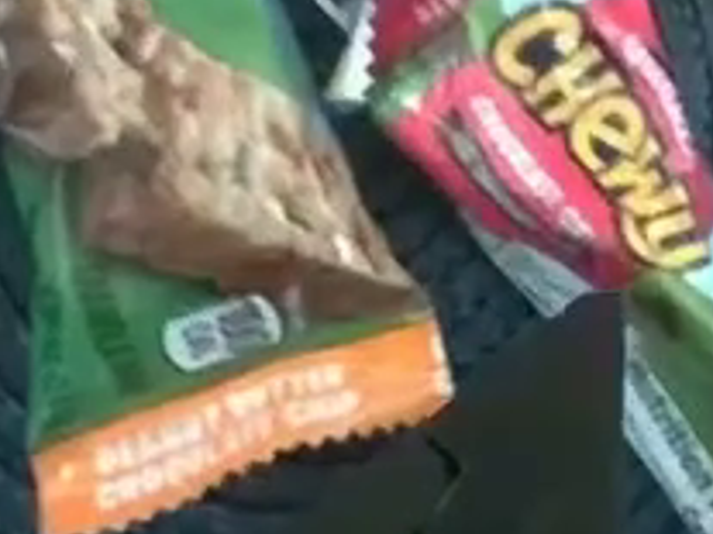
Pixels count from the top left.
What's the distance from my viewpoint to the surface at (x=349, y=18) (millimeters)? around 127 millimeters
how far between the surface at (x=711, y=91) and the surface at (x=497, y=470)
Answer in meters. around 0.087 meters
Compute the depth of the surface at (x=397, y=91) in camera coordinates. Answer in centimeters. around 12.4 centimeters
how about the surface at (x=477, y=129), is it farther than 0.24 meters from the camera no
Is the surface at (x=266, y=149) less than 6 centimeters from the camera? no
